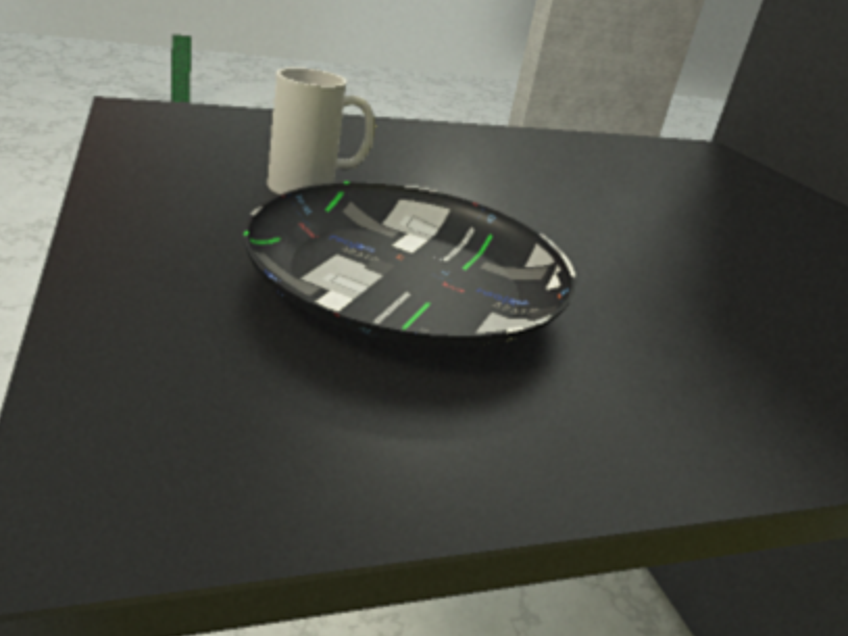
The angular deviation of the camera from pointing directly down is 60°.
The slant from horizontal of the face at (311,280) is 1°.
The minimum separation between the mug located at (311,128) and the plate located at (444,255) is 4 cm.
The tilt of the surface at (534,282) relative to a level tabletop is 27°.
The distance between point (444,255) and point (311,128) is 18 cm.
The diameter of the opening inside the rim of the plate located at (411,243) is 26 cm.
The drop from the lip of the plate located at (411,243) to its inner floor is 3 cm.
